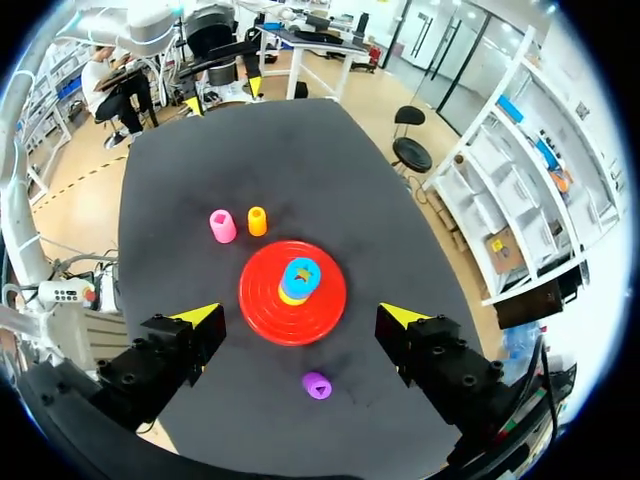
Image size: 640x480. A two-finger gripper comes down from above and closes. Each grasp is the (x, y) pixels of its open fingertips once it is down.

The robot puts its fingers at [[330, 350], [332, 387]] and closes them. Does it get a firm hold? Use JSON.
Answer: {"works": false, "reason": "slips"}

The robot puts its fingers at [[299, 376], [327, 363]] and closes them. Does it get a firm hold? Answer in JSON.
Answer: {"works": false, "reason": "slips"}

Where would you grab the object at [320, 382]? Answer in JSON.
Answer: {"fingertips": [[300, 393], [330, 374]]}

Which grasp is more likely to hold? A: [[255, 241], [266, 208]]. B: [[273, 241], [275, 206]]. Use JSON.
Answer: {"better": "A", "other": "slips"}

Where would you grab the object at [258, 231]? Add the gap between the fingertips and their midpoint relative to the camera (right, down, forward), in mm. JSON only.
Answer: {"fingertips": [[243, 226], [271, 222]], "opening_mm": 49, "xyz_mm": [-85, -16, 352]}

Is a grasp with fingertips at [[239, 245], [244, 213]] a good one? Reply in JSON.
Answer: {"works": false, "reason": "slips"}

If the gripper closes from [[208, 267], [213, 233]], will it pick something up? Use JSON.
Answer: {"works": false, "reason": "finger_hits_object"}

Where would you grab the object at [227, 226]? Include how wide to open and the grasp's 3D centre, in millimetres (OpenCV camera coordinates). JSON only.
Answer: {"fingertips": [[209, 235], [239, 221]], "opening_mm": 57, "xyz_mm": [-141, -8, 337]}

